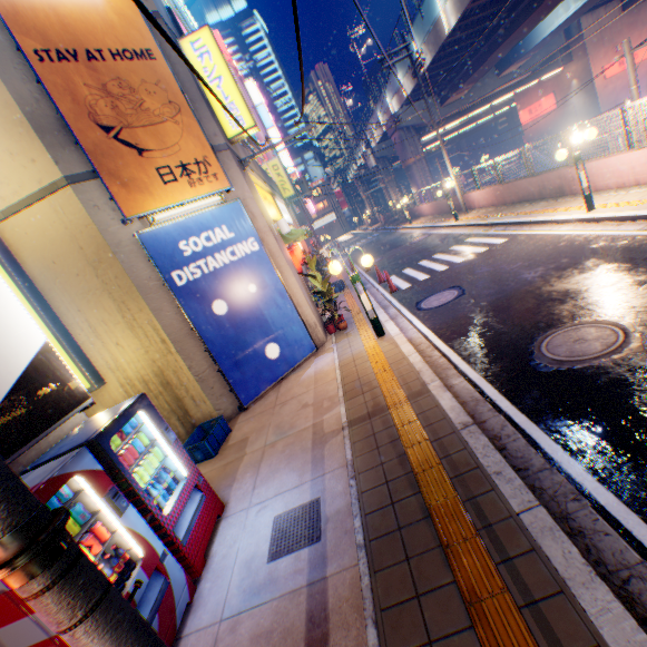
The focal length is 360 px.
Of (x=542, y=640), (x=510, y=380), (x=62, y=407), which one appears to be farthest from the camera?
(x=510, y=380)

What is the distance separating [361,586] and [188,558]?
7.02 ft

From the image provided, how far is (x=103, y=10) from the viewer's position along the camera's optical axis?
24.8ft

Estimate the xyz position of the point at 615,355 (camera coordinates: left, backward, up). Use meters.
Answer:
(-3.87, -4.57, -0.43)

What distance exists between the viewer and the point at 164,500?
4.36 m

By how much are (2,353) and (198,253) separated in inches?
181

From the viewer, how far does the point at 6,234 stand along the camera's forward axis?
281 inches

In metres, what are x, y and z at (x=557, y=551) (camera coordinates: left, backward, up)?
(-1.79, -2.61, -1.75)

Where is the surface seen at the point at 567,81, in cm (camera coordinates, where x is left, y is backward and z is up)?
(-2362, -3431, 2332)

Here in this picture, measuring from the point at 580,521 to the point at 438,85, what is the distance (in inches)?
1383

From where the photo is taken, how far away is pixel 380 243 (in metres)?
30.7

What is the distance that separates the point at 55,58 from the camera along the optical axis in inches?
271

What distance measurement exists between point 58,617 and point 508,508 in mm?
3259

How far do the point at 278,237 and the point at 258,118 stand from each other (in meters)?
51.9

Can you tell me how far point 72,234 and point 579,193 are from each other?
1520 cm

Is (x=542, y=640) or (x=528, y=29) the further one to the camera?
(x=528, y=29)

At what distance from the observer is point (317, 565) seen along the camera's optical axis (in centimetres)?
353

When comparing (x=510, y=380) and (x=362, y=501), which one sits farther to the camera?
(x=510, y=380)

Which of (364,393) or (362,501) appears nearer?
(362,501)

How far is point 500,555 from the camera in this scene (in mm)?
2782

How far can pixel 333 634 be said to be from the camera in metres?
2.85

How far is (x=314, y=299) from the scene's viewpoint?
11.8 m

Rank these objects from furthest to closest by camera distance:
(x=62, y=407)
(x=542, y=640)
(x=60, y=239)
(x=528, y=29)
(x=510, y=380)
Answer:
(x=528, y=29), (x=60, y=239), (x=510, y=380), (x=62, y=407), (x=542, y=640)
